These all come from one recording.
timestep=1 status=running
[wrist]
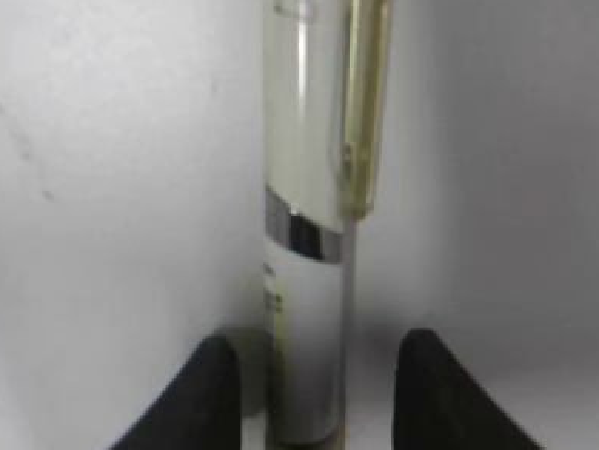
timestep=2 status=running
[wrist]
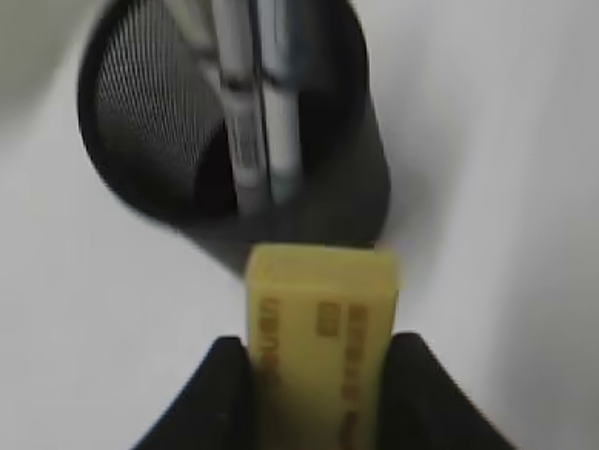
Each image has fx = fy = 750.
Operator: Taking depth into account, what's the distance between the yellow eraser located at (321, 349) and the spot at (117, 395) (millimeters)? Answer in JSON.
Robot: {"result_mm": 189}
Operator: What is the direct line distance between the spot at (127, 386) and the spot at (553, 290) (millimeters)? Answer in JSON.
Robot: {"result_mm": 154}
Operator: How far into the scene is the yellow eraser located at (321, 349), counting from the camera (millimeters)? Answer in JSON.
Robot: {"result_mm": 104}
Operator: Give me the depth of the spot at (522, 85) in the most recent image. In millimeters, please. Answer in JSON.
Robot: {"result_mm": 271}
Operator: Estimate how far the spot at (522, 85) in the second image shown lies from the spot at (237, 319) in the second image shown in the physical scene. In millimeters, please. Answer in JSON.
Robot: {"result_mm": 133}
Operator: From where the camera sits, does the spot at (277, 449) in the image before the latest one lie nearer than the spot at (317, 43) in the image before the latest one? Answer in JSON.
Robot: {"result": false}
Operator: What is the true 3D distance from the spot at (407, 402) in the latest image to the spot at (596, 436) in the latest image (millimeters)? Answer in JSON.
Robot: {"result_mm": 173}
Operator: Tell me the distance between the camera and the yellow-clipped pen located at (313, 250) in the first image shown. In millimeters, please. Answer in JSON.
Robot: {"result_mm": 101}
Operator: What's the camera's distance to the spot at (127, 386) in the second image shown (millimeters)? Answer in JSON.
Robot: {"result_mm": 275}
